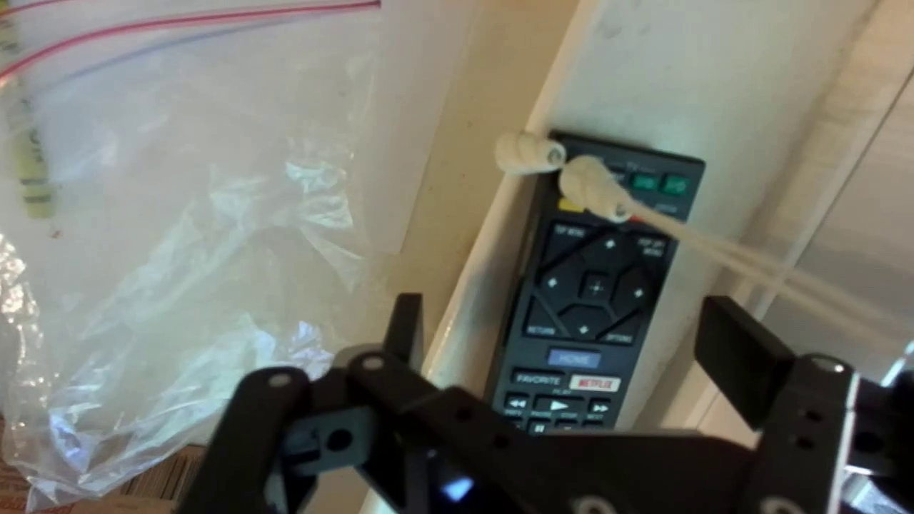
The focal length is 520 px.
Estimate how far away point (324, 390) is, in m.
0.11
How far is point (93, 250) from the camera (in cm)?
20.3
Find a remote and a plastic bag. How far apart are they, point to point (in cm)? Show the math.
Remote: pixel (595, 266), depth ≈ 14.9 cm
Plastic bag: pixel (179, 283), depth ≈ 21.2 cm
Difference across the image ≈ 15.2 cm
Depth difference = 21.2 - 14.9 = 6.3 cm
Total distance = √(difference across the image² + depth difference²) = √(15.2² + 6.3²) = 16.5 cm
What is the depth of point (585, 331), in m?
0.15
